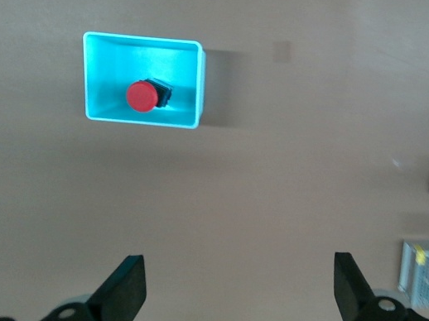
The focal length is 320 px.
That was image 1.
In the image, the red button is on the left.
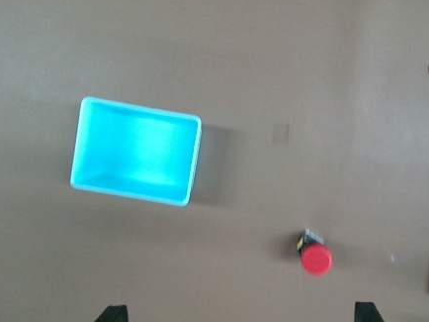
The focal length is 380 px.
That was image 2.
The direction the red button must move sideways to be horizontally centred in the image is left.
